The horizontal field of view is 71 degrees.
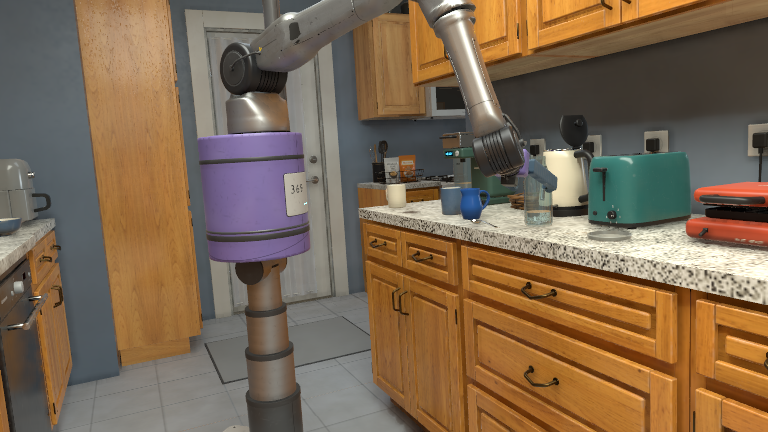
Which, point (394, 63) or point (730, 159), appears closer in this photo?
point (730, 159)

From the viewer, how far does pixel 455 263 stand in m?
1.717

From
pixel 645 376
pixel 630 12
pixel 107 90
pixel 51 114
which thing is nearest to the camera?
pixel 645 376

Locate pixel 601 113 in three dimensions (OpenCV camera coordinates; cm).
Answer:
(75.7, -35.7, 187.9)

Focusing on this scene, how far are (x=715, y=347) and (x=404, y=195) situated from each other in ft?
4.751

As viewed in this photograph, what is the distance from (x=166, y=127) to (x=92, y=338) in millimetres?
1242

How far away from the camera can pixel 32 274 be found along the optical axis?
2138mm

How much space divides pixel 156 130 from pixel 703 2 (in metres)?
2.791

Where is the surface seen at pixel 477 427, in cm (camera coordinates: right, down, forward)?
(29.2, 66.1, 168.9)

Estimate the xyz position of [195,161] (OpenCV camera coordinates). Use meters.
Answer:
(-1.344, -0.388, 3.850)

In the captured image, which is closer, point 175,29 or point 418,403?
point 418,403

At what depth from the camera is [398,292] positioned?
6.880 ft

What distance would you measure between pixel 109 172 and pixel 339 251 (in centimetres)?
185.4

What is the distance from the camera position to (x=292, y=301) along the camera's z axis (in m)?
4.277

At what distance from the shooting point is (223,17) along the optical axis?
3834mm

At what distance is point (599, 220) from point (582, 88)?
26.77 inches

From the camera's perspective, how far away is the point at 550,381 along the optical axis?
1.359 m

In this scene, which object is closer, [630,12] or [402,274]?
[630,12]

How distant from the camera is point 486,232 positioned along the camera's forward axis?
5.008 ft

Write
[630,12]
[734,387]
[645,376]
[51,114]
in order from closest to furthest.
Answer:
[734,387] < [645,376] < [630,12] < [51,114]

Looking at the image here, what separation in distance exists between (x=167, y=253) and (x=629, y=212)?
104.20 inches

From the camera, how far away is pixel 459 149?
6.878ft

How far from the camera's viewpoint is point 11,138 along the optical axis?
2.708 metres
